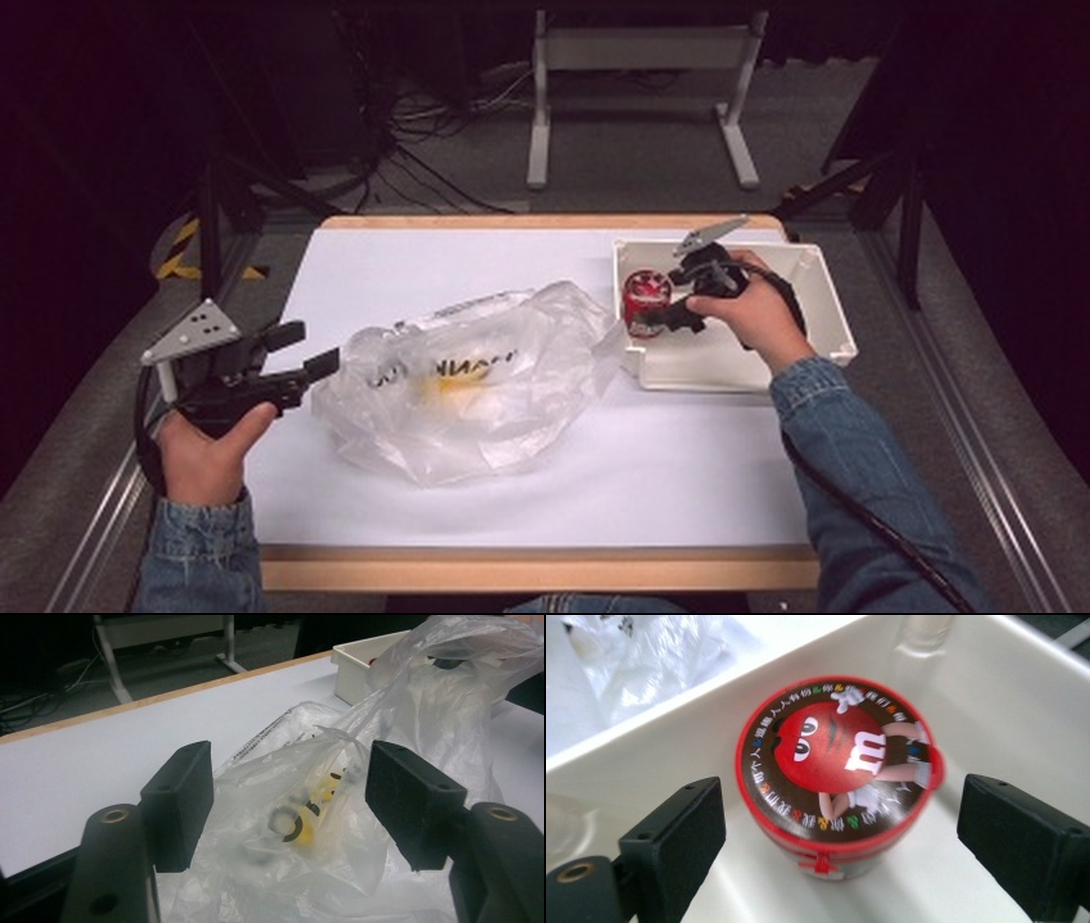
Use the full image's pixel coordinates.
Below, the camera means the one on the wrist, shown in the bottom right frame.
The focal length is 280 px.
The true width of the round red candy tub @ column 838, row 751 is 0.064 m.
